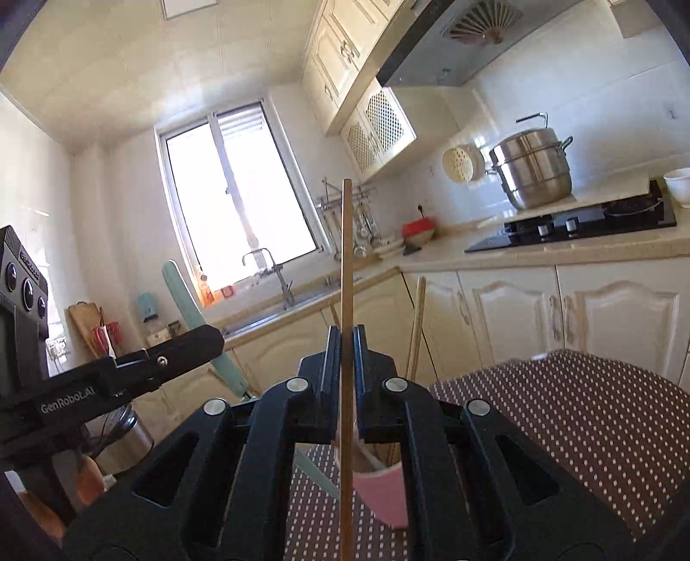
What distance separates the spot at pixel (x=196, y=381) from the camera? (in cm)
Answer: 96.7 centimeters.
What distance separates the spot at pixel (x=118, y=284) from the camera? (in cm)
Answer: 119.5 centimeters.
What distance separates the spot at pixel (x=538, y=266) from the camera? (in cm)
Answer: 56.2 centimeters.
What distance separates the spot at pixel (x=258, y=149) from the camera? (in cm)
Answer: 177.5 centimeters.
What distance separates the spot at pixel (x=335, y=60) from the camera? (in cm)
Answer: 120.9 centimeters.
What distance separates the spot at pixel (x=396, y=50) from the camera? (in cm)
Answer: 72.7 centimeters.
